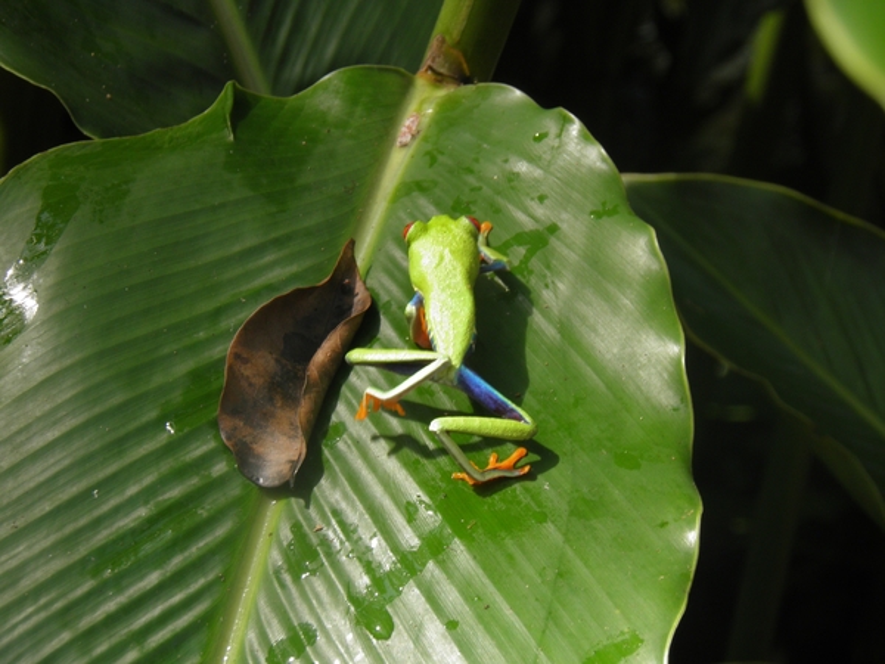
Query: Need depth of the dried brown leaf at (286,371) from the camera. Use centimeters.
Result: 33.5
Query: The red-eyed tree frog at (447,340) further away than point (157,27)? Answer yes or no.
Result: No.
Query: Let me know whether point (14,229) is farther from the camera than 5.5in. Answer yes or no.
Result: Yes.
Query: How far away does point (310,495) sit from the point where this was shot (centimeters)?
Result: 33.0
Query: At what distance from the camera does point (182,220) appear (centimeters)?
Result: 35.3
